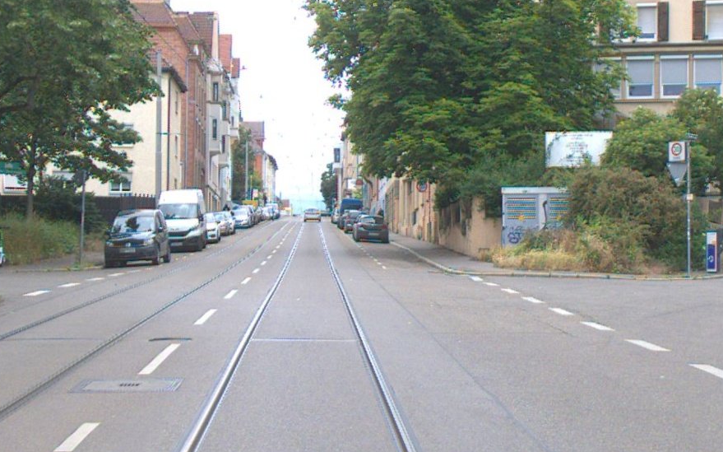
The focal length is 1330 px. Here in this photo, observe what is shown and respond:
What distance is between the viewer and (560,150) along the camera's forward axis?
48.8 metres

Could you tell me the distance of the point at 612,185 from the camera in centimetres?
4355

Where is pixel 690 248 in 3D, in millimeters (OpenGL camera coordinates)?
(10149, -651, -41009)

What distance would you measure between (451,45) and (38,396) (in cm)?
4172

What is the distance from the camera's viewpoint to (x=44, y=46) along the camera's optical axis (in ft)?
140

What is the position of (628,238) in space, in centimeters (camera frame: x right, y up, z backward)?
(830, -37, -4122)

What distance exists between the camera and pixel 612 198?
43463 mm

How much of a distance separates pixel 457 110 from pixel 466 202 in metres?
3.43

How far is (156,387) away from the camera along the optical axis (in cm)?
1192

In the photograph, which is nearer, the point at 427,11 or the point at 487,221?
the point at 487,221

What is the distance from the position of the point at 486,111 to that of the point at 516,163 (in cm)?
334

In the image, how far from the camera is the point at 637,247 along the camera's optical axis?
4086 centimetres

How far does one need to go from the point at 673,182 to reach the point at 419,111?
10036 millimetres

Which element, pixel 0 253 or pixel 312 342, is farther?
pixel 0 253

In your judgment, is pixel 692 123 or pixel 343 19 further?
pixel 343 19

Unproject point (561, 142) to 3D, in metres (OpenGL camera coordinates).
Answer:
(7.35, 2.95, -48.80)

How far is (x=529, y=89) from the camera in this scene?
166 ft

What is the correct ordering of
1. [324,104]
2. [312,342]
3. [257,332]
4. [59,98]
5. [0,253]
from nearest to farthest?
1. [312,342]
2. [257,332]
3. [0,253]
4. [59,98]
5. [324,104]

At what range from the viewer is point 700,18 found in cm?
6632

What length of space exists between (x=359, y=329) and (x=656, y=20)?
5188cm

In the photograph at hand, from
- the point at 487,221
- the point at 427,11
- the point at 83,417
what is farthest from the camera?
the point at 427,11

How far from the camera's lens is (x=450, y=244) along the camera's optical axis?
188 feet

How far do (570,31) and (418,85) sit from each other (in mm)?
6522
